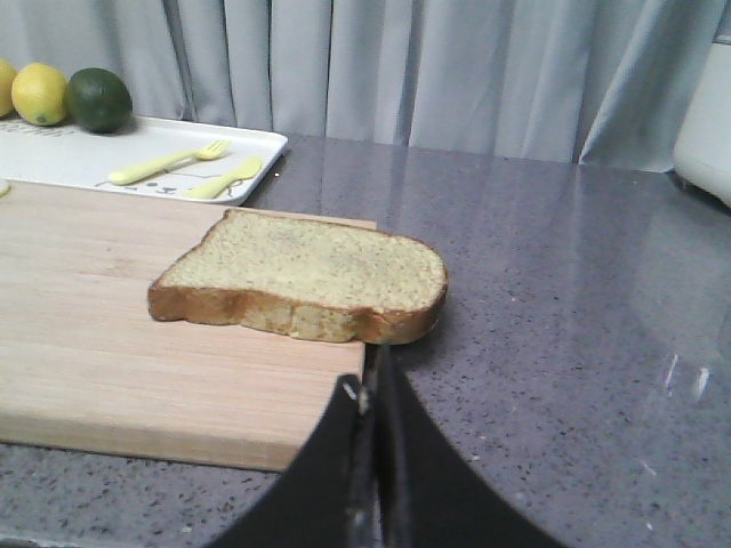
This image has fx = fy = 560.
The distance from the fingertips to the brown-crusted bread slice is 6.9in.
